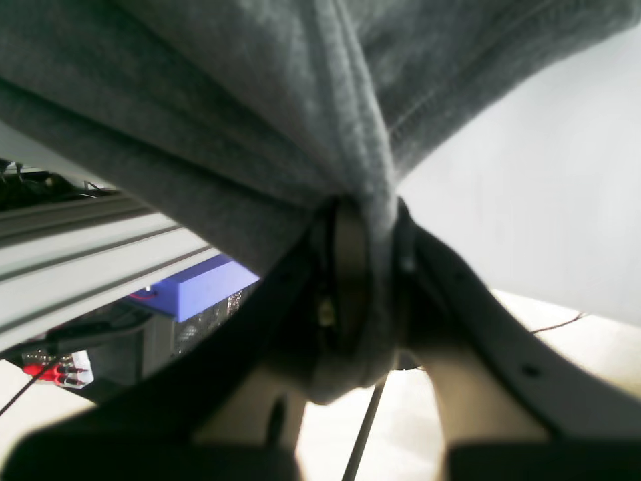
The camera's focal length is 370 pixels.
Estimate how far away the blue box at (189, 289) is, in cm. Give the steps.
Real span ≈ 4.5 cm
Edges: (181, 270), (200, 312)
Apparent span = sqrt((200 - 181)^2 + (312 - 270)^2) = 46 px
Distance = focal length * real span / apparent span = 370 * 4.5 / 46 = 36.2 cm
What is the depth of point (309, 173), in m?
0.110
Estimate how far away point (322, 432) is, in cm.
114.3
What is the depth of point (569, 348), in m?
0.891
